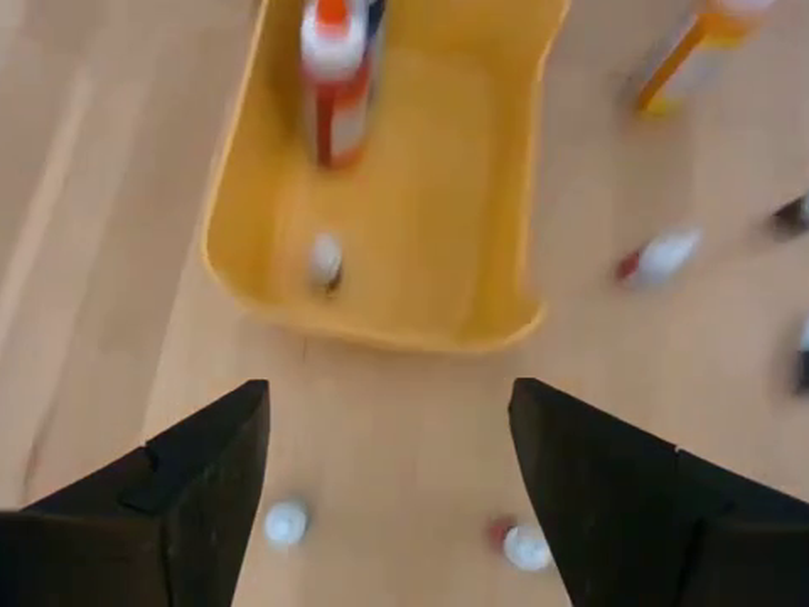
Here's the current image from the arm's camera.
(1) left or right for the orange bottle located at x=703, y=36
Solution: Right.
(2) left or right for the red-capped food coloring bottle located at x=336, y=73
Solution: Left.
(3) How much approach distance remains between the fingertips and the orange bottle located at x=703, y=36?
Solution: 208 mm.
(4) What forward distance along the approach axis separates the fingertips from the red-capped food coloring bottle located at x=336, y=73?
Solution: 158 mm.
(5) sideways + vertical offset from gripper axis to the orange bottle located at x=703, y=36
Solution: Right 170 mm / up 92 mm.
